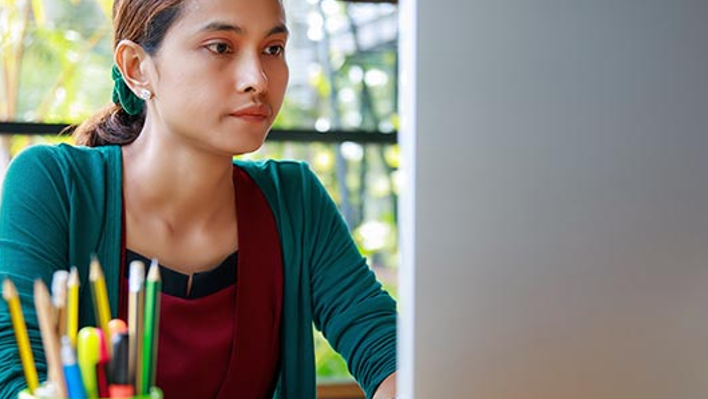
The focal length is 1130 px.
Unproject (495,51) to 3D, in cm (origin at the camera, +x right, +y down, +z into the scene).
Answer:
(8, -8, 65)

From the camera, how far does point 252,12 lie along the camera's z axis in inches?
58.8

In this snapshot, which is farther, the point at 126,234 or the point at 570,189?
the point at 126,234

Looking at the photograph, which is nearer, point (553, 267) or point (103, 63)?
point (553, 267)

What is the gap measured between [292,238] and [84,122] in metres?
0.39

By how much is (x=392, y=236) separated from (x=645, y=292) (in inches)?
107

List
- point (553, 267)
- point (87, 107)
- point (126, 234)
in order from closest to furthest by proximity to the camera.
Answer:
point (553, 267) → point (126, 234) → point (87, 107)

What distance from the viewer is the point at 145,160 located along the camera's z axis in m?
1.58

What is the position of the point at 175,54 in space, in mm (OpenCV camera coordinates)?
(-237, -193, 1499)

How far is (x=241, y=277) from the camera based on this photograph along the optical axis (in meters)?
1.55

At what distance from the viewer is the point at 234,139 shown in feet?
4.76

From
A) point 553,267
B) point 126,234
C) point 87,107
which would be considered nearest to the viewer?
point 553,267

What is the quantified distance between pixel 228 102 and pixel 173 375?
0.37 m

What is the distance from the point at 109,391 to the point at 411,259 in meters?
0.28

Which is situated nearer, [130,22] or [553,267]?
[553,267]

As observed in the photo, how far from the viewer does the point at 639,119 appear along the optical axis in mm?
709

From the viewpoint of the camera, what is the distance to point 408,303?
0.64 m

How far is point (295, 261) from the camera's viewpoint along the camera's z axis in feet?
5.28

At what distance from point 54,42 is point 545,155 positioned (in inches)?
104

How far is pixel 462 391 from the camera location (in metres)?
0.65

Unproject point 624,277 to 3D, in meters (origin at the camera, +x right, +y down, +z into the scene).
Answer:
(0.17, 0.05, 0.71)

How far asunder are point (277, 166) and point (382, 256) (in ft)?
5.63

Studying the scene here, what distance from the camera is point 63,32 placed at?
3.10 metres
